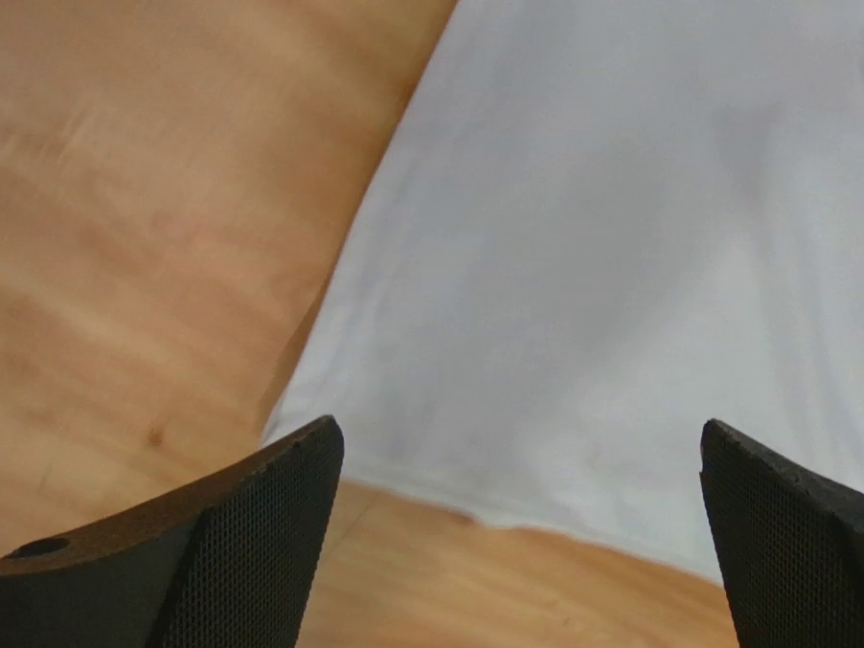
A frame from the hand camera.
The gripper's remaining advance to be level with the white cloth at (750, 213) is 5.3 in.
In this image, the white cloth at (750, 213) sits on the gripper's right.
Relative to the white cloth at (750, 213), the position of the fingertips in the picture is lower.
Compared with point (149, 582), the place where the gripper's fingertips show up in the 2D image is higher.
